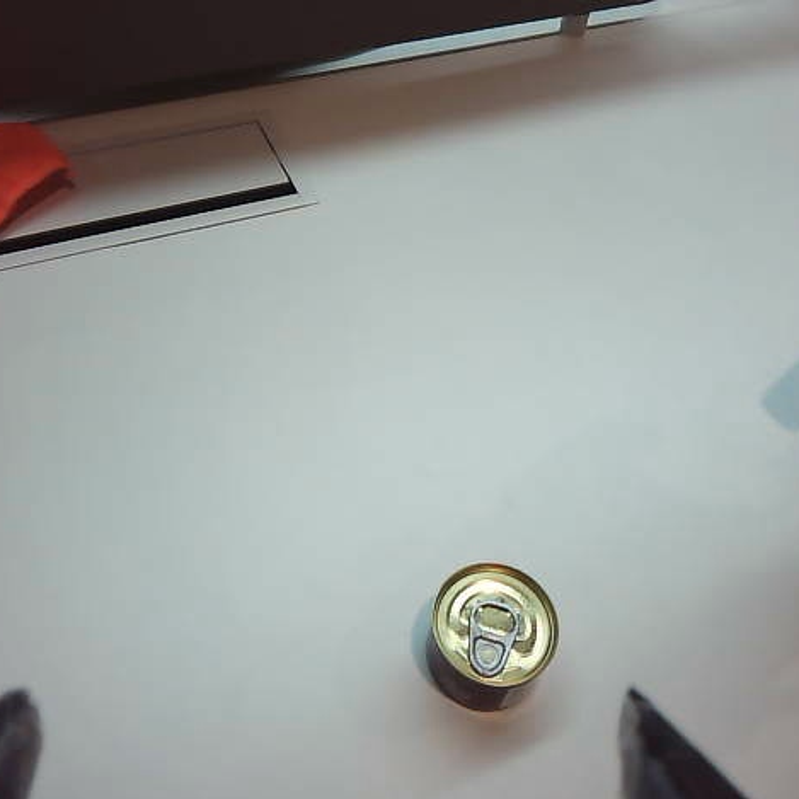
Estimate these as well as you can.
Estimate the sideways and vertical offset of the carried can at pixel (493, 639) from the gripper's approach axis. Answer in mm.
right: 47 mm; down: 162 mm
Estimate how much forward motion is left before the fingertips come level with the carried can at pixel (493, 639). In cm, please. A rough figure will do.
~17 cm
